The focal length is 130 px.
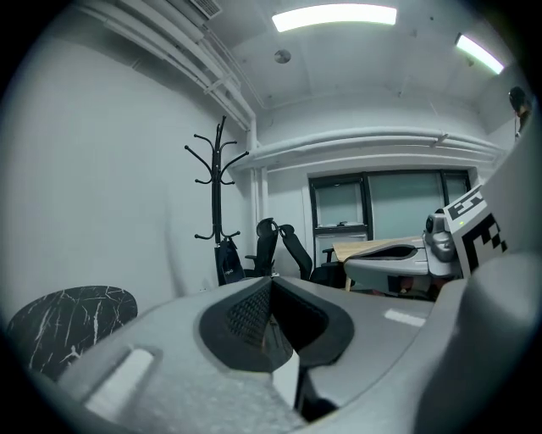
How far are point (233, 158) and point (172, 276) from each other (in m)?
1.757

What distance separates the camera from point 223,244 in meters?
0.690

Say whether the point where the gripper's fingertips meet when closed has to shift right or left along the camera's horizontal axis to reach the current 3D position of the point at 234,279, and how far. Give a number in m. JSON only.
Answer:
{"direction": "left", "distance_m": 0.225}

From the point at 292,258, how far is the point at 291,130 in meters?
2.111

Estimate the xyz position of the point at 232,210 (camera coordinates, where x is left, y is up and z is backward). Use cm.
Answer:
(60.8, 6.7, -200.6)

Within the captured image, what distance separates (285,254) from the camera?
203.8cm

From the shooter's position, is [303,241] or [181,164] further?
[303,241]

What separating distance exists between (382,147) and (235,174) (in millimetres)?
2494

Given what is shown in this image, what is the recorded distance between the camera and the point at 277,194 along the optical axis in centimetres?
214.2

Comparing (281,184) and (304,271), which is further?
(281,184)

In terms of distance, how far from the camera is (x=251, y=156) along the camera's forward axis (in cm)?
172.0

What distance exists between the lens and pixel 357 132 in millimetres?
1152

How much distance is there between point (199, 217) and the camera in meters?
1.411

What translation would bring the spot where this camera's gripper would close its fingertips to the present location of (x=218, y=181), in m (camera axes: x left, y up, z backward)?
(0.315, 0.251, -0.612)

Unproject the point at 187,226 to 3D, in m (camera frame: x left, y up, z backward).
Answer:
(0.902, -0.131, -1.251)

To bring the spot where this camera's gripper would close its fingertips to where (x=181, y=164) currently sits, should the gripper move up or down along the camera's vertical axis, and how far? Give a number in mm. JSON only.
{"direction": "up", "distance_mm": 614}

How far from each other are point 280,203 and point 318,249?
1.049m

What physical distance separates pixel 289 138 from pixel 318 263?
219.5 centimetres

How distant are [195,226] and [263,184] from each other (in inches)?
46.72

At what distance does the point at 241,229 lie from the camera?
2195mm

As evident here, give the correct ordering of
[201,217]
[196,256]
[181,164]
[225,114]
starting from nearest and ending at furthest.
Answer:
[181,164]
[196,256]
[201,217]
[225,114]

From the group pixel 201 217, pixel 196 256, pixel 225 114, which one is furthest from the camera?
pixel 225 114

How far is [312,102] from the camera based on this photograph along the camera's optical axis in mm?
1772

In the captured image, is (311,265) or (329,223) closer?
(311,265)

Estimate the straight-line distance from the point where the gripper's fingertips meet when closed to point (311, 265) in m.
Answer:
1.651

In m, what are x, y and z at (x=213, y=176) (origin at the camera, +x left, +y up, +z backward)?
(0.336, 0.227, -0.708)

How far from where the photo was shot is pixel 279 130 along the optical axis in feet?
6.409
